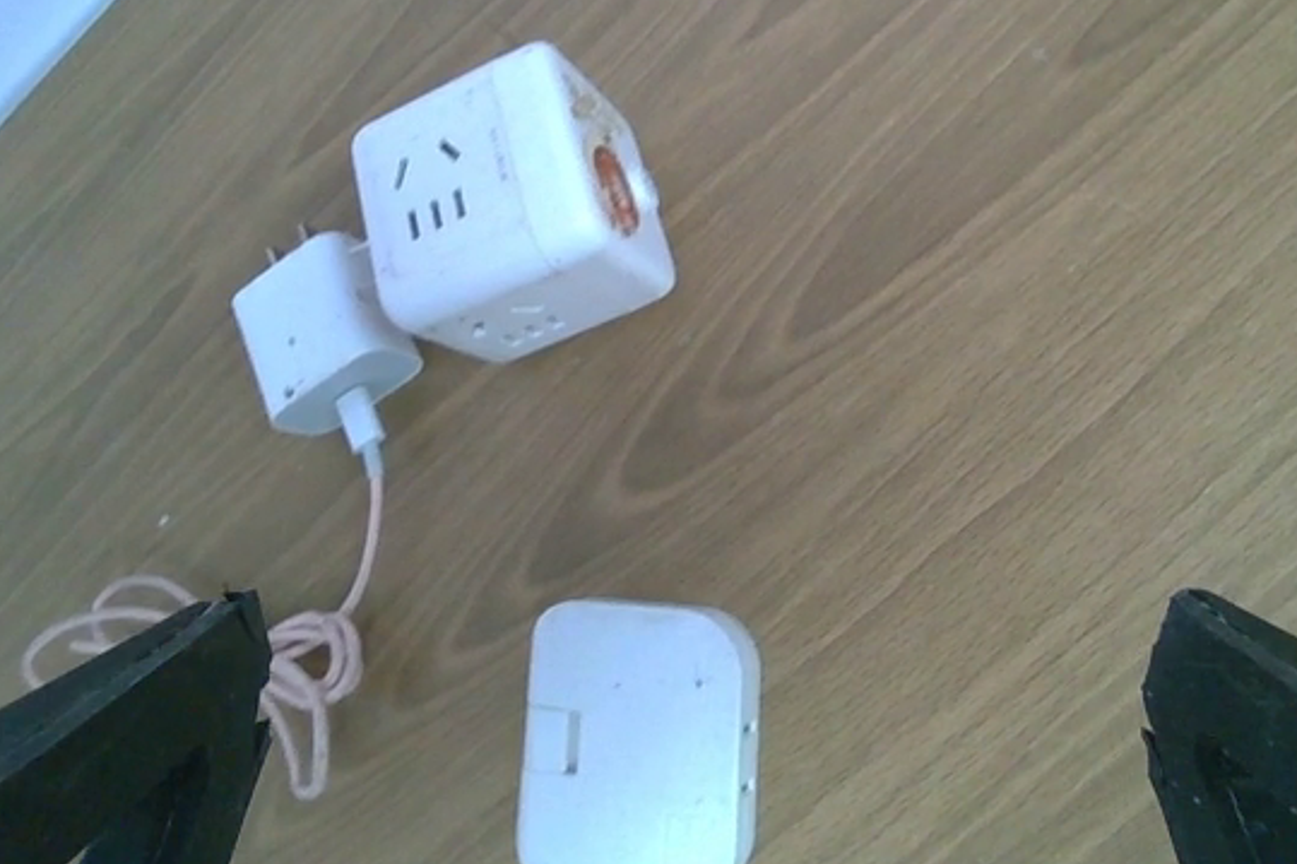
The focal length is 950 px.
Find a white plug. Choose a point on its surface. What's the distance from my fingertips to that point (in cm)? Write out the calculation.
Where the fingertips would meet: pixel (701, 656), depth ≈ 9.5 cm
White plug: pixel (508, 188), depth ≈ 21.3 cm
Ahead = object depth - fingertip depth = 21.3 - 9.5 = 11.8 cm
Right of the fingertips ≈ -4.2 cm
Down from the fingertips ≈ -6.3 cm
Straight-line distance = √(ahead² + right² + down²) = √(11.8² + (-4.2)² + (-6.3)²) = 14.0 cm
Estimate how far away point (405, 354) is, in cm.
26.8
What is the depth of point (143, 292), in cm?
32.4
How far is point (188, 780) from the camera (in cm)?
8.2
